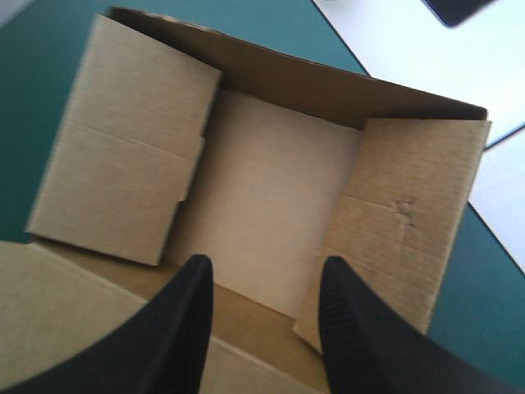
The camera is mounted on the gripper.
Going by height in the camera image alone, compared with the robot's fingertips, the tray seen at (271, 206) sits higher.
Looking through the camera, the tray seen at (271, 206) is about 15.1 inches away.
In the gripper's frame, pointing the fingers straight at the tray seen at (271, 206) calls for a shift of 0.3 inches to the right and 3.5 inches down.
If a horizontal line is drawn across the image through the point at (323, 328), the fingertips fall above it.
